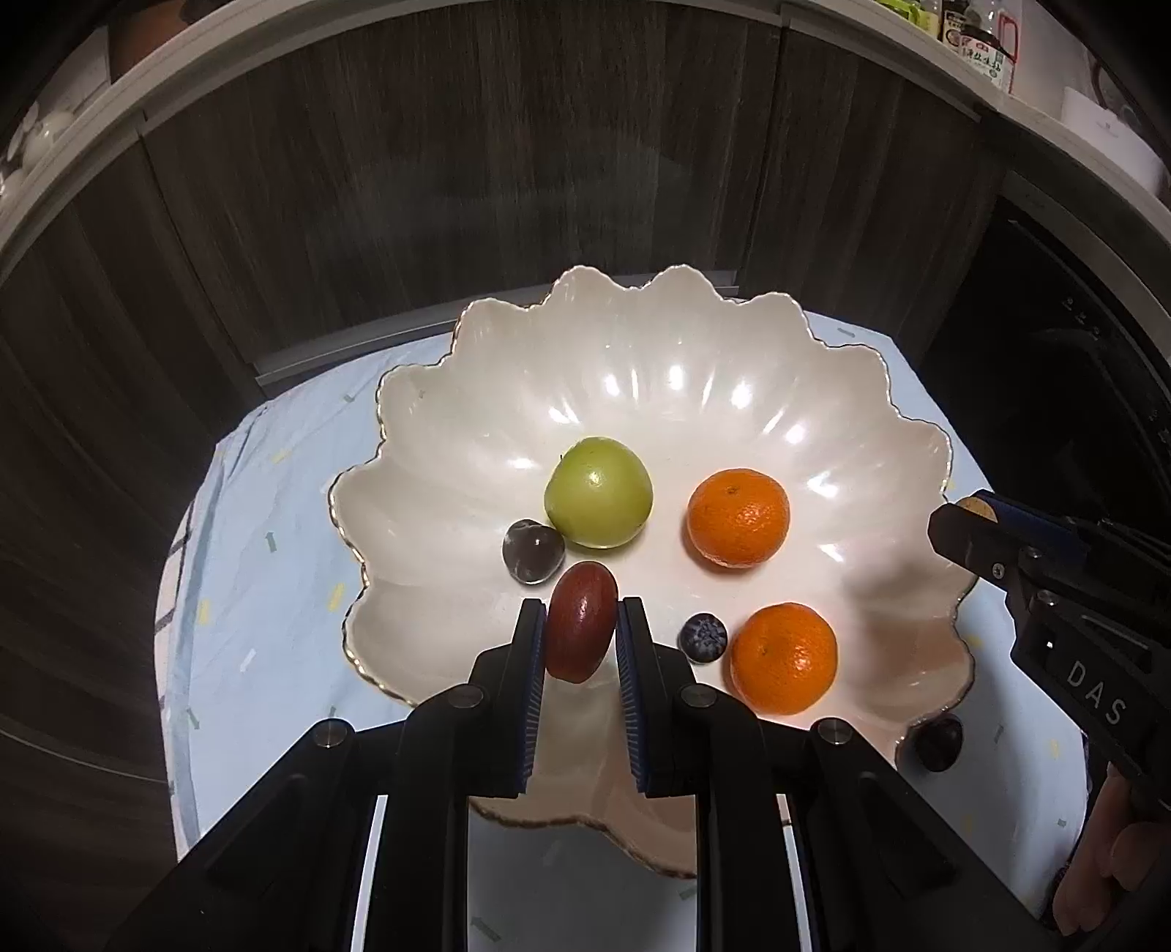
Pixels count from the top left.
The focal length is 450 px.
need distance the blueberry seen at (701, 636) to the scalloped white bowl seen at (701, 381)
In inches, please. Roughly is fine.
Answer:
6 inches
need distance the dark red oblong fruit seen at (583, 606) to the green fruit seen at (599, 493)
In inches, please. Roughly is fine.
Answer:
3 inches
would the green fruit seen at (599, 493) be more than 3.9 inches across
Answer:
no
